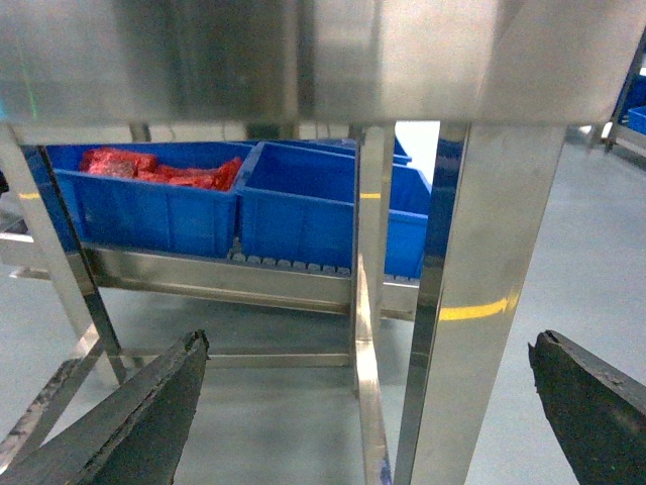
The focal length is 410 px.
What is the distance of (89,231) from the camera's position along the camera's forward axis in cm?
89.9

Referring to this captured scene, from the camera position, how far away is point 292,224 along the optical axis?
0.902 metres

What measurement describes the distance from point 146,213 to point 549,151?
34.32 inches

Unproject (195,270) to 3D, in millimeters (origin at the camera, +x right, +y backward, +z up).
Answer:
(-300, -900, -44)

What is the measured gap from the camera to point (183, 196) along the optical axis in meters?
0.850

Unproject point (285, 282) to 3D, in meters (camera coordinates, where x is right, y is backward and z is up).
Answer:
(-0.101, -0.916, -0.072)

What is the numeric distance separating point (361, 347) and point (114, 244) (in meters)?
0.598

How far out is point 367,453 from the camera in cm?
65.7

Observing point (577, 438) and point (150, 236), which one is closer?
point (577, 438)

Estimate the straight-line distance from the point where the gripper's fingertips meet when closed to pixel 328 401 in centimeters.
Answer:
90.9

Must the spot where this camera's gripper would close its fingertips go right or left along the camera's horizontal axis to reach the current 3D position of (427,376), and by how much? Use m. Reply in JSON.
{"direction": "right", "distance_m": 0.038}

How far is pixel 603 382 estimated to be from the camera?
3.12 inches

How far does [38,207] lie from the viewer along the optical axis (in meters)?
0.689

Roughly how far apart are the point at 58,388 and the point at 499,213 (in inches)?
33.47

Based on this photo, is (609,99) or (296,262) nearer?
(609,99)

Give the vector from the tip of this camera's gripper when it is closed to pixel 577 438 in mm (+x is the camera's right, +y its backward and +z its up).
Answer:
(43, 16, -17)

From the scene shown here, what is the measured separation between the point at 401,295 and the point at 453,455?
708 millimetres

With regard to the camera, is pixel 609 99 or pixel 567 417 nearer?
pixel 567 417

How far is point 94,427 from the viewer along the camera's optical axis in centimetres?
6.8

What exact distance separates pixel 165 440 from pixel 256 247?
0.864m

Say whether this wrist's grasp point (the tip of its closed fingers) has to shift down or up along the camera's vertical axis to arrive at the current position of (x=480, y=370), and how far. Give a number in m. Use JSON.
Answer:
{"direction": "down", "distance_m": 0.035}

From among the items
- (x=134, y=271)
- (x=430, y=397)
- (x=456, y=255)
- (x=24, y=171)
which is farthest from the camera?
(x=134, y=271)

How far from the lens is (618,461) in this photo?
0.075 meters

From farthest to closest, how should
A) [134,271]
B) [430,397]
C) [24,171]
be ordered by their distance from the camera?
[134,271]
[24,171]
[430,397]

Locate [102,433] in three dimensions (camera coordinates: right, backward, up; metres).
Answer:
(-0.038, -0.066, -0.030)

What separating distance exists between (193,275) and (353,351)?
394mm

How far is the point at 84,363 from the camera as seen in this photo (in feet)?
2.611
